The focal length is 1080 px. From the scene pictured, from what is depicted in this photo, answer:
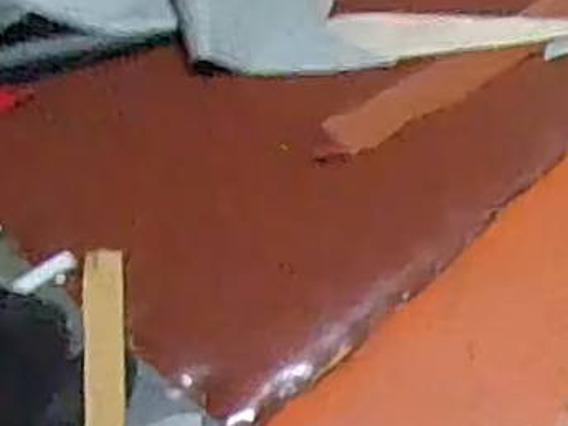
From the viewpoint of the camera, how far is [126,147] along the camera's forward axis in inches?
40.27

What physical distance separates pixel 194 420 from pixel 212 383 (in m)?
0.036

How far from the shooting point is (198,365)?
84.5cm

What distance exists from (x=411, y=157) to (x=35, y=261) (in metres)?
0.357

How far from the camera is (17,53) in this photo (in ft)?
3.561

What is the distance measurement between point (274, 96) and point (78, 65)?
0.200 m

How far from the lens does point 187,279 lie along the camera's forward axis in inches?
35.74

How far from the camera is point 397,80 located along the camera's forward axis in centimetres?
106.6

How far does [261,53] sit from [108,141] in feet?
0.572

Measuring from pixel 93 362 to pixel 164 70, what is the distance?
13.57 inches

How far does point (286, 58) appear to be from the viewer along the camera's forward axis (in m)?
1.067

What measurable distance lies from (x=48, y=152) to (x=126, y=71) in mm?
117

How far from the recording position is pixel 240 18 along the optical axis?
107.6 centimetres

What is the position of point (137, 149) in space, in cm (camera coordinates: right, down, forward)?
(-13.8, -6.0, 102.2)

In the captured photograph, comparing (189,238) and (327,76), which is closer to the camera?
(189,238)

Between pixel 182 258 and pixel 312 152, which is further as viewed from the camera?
pixel 312 152

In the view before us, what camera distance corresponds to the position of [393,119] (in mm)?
1038

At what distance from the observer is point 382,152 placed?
3.330ft

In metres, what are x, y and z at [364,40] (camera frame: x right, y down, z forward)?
(0.081, -0.173, 1.086)

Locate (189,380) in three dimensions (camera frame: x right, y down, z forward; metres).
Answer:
(-0.074, 0.131, 0.835)
